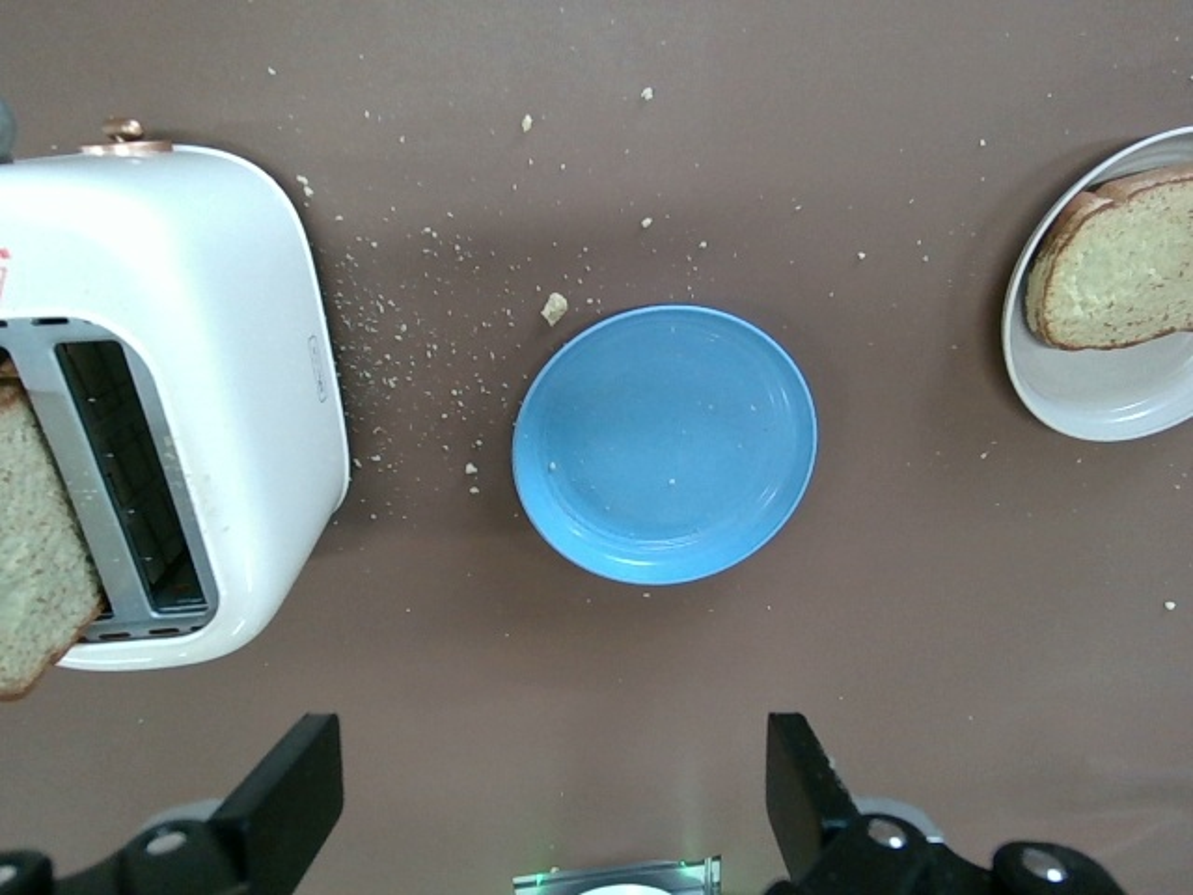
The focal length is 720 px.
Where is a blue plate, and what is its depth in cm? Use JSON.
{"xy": [664, 433], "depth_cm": 48.0}
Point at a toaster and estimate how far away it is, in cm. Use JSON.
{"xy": [163, 325], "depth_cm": 27.3}
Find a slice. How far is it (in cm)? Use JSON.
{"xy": [1111, 271], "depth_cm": 43.5}
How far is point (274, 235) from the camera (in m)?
0.363
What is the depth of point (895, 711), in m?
0.615
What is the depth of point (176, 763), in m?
0.572
